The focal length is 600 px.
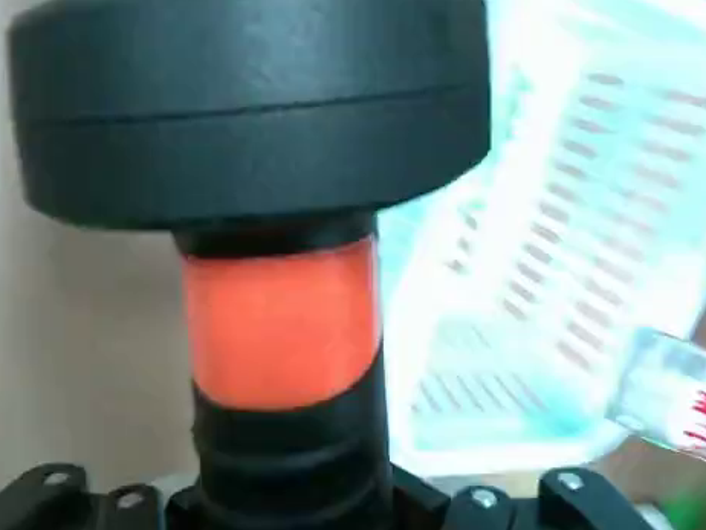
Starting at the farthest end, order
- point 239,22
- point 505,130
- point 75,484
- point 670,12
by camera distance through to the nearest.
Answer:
1. point 505,130
2. point 670,12
3. point 75,484
4. point 239,22

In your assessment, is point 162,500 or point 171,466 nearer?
point 162,500

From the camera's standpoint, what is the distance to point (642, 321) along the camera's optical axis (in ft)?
1.479

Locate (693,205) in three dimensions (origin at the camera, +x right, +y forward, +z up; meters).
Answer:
(0.243, 0.417, 0.043)

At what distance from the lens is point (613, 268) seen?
1.556 ft

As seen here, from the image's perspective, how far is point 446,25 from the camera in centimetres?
7.7

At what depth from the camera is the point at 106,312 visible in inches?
17.29

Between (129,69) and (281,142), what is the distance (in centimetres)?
1.9

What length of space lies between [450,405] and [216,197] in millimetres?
415

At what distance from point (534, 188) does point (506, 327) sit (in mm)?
132

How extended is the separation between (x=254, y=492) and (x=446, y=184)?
5.9cm

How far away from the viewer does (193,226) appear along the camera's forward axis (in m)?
0.073

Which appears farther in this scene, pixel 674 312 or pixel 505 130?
pixel 505 130

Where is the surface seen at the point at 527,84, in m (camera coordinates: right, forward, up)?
(0.143, 0.478, 0.148)

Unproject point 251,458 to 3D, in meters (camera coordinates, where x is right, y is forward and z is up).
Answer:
(-0.016, 0.096, -0.031)

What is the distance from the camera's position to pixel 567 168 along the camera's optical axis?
0.513 metres

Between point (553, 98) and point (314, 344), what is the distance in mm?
460

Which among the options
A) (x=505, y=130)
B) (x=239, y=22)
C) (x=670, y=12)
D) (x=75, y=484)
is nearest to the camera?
(x=239, y=22)

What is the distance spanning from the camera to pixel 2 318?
41.5cm

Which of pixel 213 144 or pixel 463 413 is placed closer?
pixel 213 144

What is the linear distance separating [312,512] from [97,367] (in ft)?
1.324

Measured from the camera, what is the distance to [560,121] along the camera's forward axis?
50.3 cm

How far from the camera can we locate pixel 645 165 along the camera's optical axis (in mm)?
450
